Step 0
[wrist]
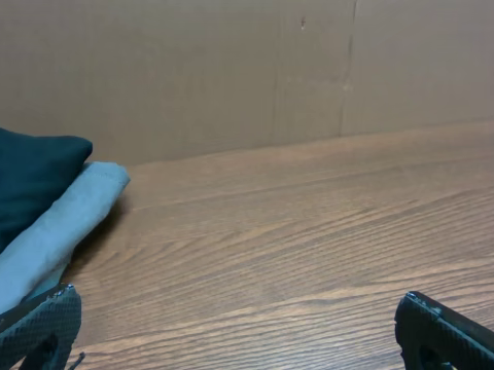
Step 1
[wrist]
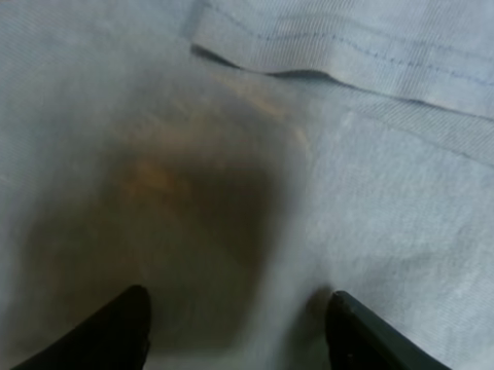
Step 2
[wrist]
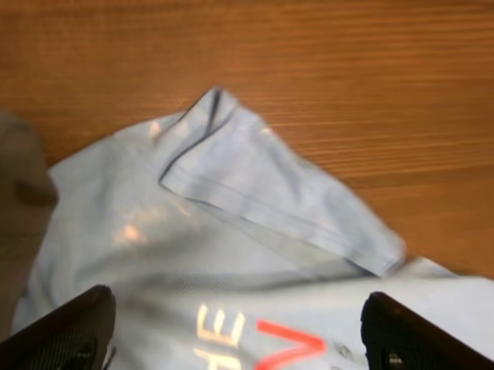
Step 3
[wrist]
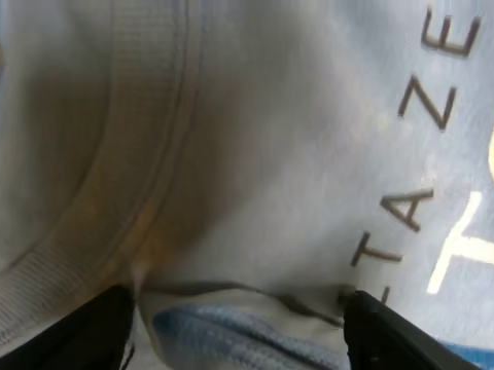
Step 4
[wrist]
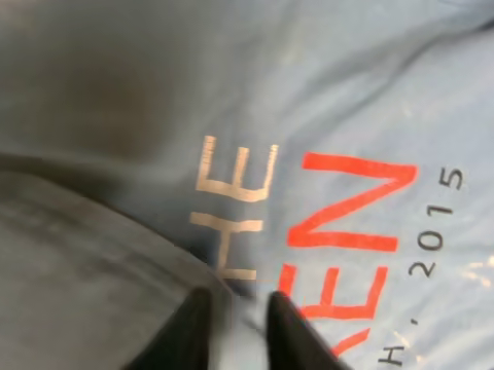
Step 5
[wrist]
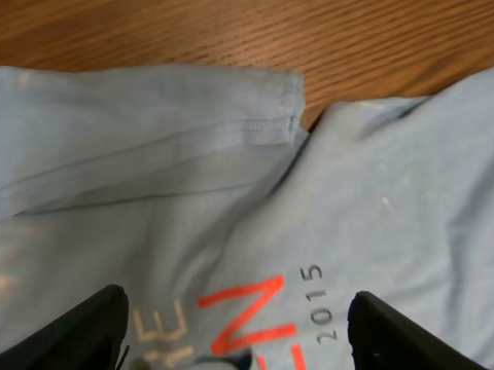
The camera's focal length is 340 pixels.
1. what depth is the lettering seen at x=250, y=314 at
21.4 cm
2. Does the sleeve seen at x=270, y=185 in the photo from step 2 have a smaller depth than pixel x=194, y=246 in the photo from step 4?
no
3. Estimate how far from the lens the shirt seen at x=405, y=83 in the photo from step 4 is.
13.4 cm
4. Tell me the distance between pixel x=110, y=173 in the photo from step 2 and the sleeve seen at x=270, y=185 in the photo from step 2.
11.4 cm
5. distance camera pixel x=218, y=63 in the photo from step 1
9.1 cm
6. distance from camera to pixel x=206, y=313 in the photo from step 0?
30.5 cm
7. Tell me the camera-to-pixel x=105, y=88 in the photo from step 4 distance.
11.4 cm
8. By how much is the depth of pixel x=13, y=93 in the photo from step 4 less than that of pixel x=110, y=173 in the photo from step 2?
11.1 cm
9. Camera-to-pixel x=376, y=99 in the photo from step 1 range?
9.6 cm
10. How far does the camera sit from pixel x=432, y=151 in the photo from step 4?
14.7 cm
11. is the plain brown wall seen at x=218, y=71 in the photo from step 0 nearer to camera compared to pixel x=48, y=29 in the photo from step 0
no
